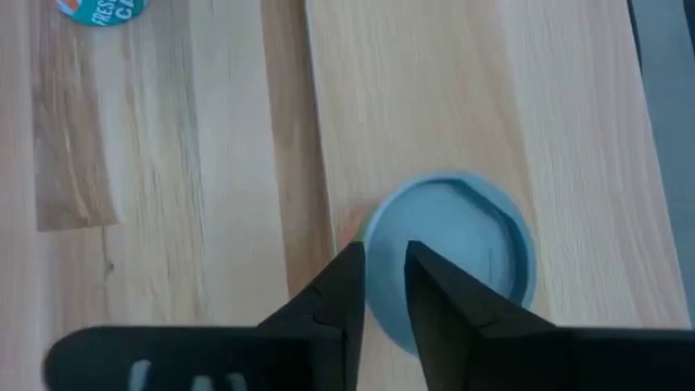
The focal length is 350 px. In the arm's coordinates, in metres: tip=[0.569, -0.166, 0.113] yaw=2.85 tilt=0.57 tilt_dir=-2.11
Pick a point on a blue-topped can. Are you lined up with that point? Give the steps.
Blue-topped can: at (102, 16)
Where the gripper would land: (382, 258)
Gap right in the picture ~ -0.141 m
Gap up in the picture ~ 0.136 m
Picture right, in the arm's axes = (cos(yaw), sin(yaw)) = (cos(2.85), sin(2.85)) = (-0.958, 0.287)
Picture up, in the arm's axes = (-sin(yaw), cos(yaw)) = (-0.287, -0.958)
Move = gap right * picture right + gap up * picture up = -0.141 * (-0.958, 0.287) + 0.136 * (-0.287, -0.958) = (0.096, -0.171) m
Target = tip + move = (0.569, -0.166) + (0.096, -0.171) = (0.665, -0.337) m
Distance to move = sqrt(0.096**2 + (-0.171)**2) = 0.196 m
Lined up (within 0.02 m)? 0.196 >= 0.02, so no
